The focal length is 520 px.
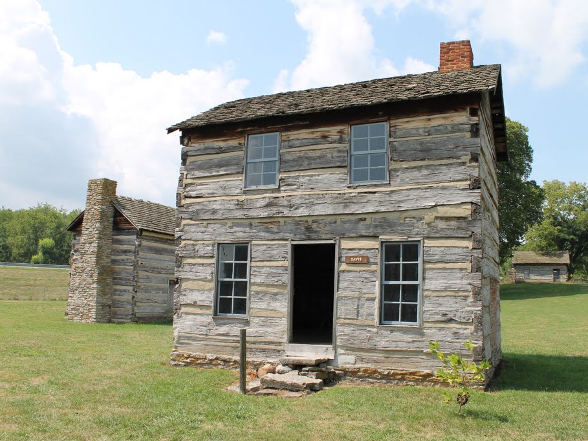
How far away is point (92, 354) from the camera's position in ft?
45.3

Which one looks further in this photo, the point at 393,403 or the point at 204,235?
the point at 204,235

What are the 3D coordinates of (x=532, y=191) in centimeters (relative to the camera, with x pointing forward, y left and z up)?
(4001, -1843, 223)

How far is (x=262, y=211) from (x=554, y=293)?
3501cm

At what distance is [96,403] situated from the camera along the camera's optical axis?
8.76 meters

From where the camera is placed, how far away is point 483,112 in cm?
1131

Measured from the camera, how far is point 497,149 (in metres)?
15.4

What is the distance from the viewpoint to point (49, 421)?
7.71 metres

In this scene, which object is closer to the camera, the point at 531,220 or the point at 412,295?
the point at 412,295

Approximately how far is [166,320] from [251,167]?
15.5m

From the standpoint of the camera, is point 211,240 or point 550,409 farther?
point 211,240

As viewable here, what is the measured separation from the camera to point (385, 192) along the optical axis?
35.6ft

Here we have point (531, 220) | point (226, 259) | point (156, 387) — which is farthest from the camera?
point (531, 220)

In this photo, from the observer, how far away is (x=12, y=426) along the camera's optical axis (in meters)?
7.49

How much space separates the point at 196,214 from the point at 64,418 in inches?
228

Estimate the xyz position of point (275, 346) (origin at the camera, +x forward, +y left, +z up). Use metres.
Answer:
(11.43, 0.40, -2.80)

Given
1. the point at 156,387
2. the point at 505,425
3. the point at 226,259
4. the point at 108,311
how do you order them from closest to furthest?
the point at 505,425
the point at 156,387
the point at 226,259
the point at 108,311

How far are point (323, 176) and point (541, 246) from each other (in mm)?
54179

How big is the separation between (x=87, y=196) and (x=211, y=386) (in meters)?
17.4

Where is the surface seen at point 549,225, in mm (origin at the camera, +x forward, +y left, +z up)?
(56486, -27920, -597)

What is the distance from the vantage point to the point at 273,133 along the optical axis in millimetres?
12265

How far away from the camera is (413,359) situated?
1021cm

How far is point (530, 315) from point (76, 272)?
23857mm
